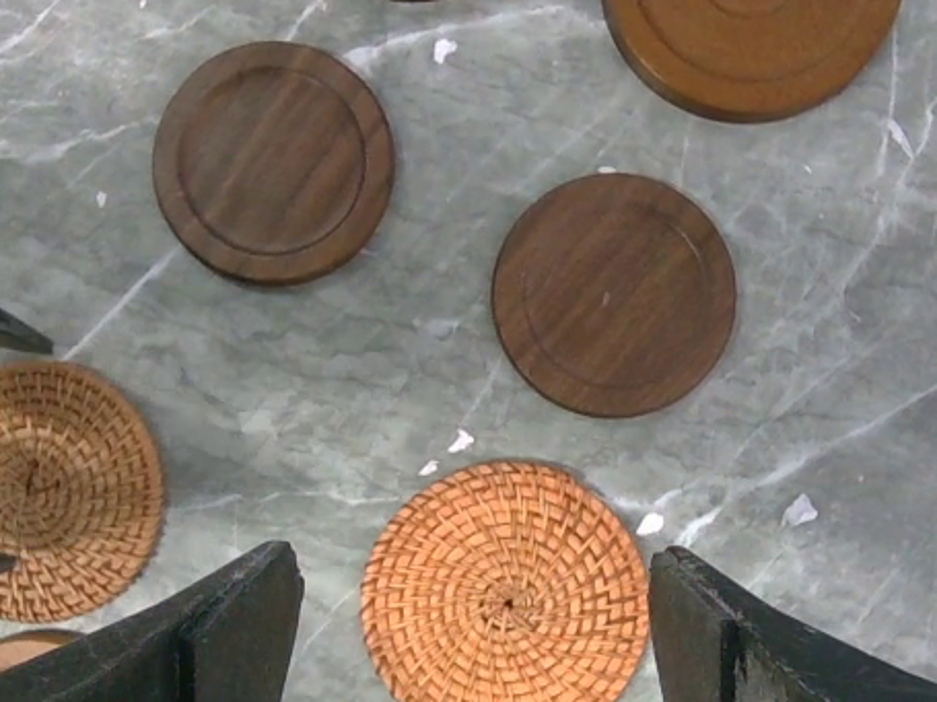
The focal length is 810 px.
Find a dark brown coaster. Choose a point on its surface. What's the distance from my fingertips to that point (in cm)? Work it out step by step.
Where the fingertips would meet: pixel (486, 553), depth ≈ 14.9 cm
Dark brown coaster: pixel (274, 159), depth ≈ 29.8 cm
Forward = object depth − fingertip depth = 29.8 − 14.9 = 14.9 cm
Right of the fingertips ≈ -8.1 cm
Down from the fingertips ≈ -12.9 cm
Straight-line distance = √(forward² + right² + down²) = √(14.9² + (-8.1)² + (-12.9)²) = 21.3 cm
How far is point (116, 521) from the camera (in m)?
0.302
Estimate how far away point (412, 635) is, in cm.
30.2
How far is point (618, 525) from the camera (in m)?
0.301
